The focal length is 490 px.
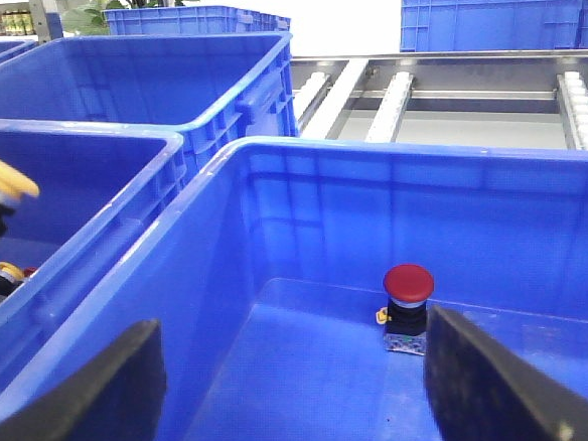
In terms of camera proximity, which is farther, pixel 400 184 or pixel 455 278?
pixel 455 278

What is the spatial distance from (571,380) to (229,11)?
52.02 inches

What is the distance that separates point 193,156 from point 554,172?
0.304m

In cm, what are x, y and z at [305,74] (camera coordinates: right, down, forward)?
(2.3, -29.5, 99.4)

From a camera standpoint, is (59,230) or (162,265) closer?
(162,265)

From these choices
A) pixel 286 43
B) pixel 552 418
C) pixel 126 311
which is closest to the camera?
pixel 552 418

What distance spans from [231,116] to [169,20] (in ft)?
3.348

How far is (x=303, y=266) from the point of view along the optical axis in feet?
1.579

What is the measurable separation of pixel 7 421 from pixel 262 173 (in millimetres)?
362

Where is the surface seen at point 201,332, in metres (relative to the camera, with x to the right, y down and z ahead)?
(-0.072, 0.087, 0.384)

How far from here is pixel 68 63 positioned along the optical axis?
810 mm

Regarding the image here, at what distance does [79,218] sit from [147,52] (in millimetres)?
330

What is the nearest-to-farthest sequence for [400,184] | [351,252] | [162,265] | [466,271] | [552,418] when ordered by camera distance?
[552,418]
[162,265]
[400,184]
[466,271]
[351,252]

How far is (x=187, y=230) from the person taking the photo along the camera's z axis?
1.158ft

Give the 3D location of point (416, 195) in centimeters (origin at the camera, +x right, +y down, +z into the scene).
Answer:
(9.7, -2.0, 39.4)

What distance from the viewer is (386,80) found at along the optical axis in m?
0.957

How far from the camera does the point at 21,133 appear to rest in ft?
1.644

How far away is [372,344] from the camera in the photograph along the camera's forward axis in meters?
0.423

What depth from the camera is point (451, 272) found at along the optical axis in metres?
0.428

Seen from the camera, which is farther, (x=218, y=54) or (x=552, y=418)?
(x=218, y=54)

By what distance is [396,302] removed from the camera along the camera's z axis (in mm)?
378

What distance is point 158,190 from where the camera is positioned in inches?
16.01

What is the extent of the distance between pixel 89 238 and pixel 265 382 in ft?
0.598
